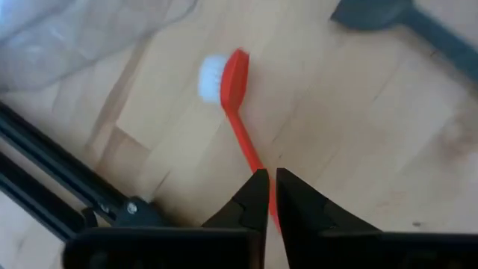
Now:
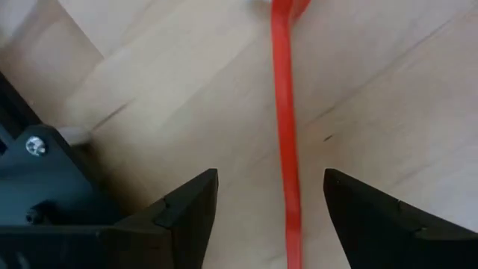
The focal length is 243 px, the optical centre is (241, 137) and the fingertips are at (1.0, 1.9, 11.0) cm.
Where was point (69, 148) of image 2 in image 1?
[148, 205]
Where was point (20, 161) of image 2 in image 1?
[125, 218]
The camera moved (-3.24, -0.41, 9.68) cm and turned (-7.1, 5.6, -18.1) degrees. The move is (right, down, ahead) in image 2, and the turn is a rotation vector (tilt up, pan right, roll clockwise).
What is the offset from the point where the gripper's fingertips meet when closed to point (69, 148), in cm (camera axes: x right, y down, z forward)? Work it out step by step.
Match in image 1: (148, 205)
Lens distortion: small
Corrected for the turn = (148, 205) rotated by (7.1, -5.6, 18.1) degrees = (110, 140)
Disparity in x = 110 - 69 = 41 px
Pixels from centre = 110 - 241 = -131 px
Depth = (focal length × move right - pixels from centre × move ahead) / disparity = (243 × (-3.24) - (-131) × 9.68) / 41 = (-787.32 - (-1268.08)) / 41 = 480.76 / 41 = 11.7 cm
Right of the camera ≈ -8.4 cm
Down from the camera ≈ 0.5 cm
From the fingertips = (right, down, depth) - fingertips = (-8.4, 0.5, 11.7) - (1.0, 1.9, 11.0) = (-9.4, -1.4, 0.7) cm
If I closed now, would that point be between the fingertips? no
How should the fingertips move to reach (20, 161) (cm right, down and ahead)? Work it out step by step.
Match in image 1: (125, 218)
Lens distortion: small
Corrected for the turn = (125, 218) rotated by (7.1, -5.6, 18.1) degrees = (82, 145)
Disparity in x = 82 - 20 = 62 px
Pixels from centre = 82 - 241 = -159 px
Depth = (focal length × move right - pixels from centre × move ahead) / disparity = (243 × (-3.24) - (-159) × 9.68) / 62 = (-787.32 - (-1539.12)) / 62 = 751.8 / 62 = 12.1 cm
Right of the camera ≈ -11.2 cm
Down from the camera ≈ 1.2 cm
From the fingertips = (right, down, depth) - fingertips = (-11.2, 1.2, 12.1) - (1.0, 1.9, 11.0) = (-12.2, -0.7, 1.1) cm
If I closed now, would that point be between the fingertips? no
